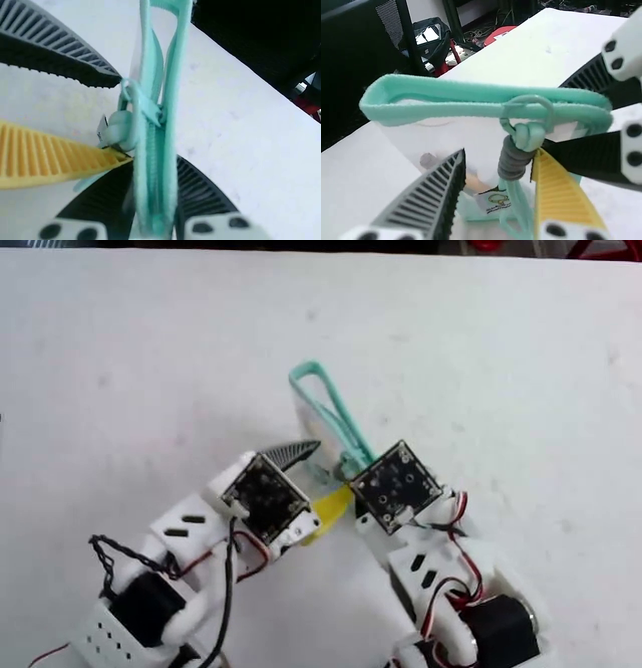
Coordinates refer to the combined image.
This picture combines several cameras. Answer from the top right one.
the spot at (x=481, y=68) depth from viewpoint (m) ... 0.48
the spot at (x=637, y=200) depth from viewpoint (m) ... 0.24
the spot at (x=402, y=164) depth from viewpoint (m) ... 0.35
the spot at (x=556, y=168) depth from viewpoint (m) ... 0.11
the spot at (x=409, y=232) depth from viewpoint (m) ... 0.07
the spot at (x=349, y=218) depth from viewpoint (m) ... 0.31
